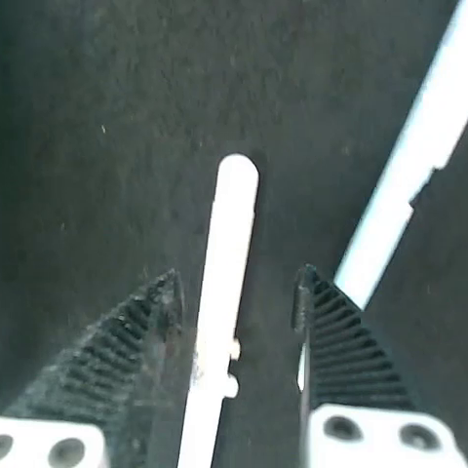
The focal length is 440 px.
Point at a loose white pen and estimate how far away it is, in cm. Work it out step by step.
Pixel: (225, 245)
Edges: (199, 309), (237, 315)
Size in the image = sqrt((237 - 199)^2 + (315 - 309)^2) = 38 px
Real size ≈ 1.3 cm
Distance from the camera = focal length * real size / size in the image = 440 * 1.3 / 38 = 15.1 cm
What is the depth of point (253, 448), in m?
0.176
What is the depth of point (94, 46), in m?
0.133
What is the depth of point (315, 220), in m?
0.147
